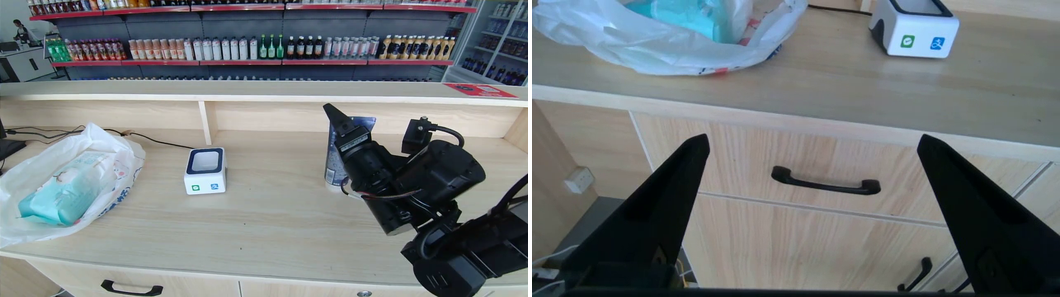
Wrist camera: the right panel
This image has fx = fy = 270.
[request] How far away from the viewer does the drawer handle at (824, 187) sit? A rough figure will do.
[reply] approx. 0.30 m
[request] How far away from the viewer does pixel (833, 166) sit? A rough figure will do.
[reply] approx. 0.29 m
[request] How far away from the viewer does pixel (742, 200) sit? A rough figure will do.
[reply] approx. 0.35 m
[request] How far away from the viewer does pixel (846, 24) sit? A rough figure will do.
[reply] approx. 0.48 m
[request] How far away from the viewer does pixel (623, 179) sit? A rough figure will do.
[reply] approx. 1.15 m
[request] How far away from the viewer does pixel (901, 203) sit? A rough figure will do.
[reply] approx. 0.33 m
